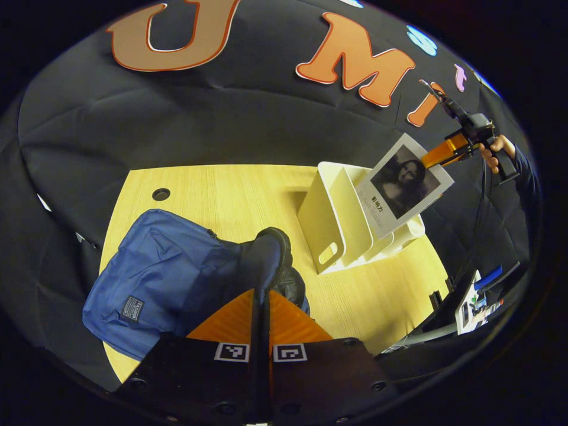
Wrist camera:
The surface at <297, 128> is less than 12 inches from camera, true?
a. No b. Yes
a
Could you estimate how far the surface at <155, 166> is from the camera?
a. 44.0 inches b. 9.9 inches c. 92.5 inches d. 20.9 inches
d
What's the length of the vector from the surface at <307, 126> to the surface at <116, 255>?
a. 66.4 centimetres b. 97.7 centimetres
a
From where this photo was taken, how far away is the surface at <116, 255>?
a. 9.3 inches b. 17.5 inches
a
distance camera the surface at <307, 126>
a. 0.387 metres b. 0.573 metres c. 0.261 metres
b
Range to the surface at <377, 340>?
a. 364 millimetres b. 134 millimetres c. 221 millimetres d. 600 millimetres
a
